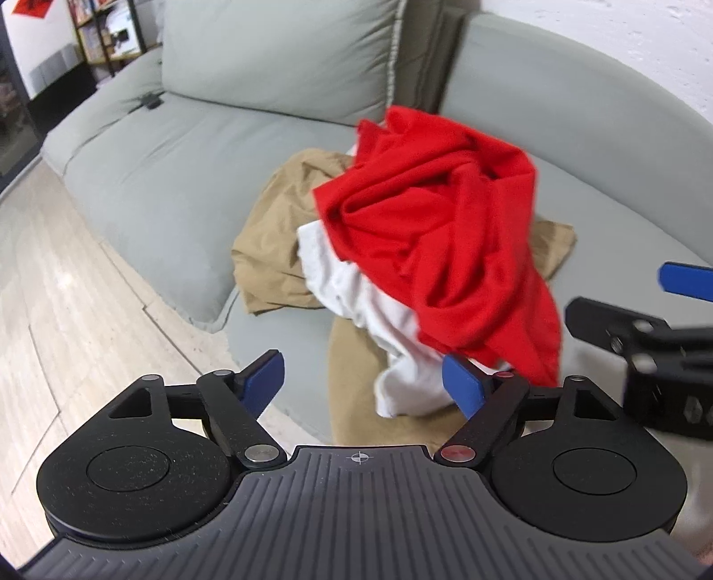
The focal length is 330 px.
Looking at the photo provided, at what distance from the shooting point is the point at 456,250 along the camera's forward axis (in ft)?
0.878

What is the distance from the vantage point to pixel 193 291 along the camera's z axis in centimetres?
46.4

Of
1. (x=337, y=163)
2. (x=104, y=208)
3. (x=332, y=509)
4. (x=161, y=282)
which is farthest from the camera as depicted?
(x=104, y=208)

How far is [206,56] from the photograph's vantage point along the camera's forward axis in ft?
2.214

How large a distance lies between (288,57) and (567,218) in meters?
0.624

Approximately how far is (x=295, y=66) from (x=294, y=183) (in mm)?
377

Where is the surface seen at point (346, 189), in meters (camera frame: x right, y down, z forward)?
(-0.016, -0.080, 0.296)

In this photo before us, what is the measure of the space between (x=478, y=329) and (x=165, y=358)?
0.855 meters

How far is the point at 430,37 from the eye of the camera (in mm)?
566

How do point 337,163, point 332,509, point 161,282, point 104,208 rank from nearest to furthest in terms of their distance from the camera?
1. point 332,509
2. point 337,163
3. point 161,282
4. point 104,208

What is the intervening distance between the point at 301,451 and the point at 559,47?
0.787 m

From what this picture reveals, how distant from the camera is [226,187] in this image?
54.4cm

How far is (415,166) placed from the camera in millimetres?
308

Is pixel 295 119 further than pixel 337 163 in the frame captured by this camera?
Yes

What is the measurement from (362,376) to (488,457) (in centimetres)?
22.3

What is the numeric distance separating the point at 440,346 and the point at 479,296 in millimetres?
52

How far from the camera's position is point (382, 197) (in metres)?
0.297

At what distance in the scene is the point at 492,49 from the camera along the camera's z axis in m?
0.560

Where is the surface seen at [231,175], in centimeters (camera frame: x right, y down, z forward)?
(-24.6, -18.9, 56.5)

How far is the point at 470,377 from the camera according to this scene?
11.8 cm

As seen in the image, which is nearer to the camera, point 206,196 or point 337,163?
point 337,163

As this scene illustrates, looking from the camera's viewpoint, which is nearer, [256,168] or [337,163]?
[337,163]

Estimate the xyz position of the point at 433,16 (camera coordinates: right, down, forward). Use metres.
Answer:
(0.149, -0.549, 0.532)
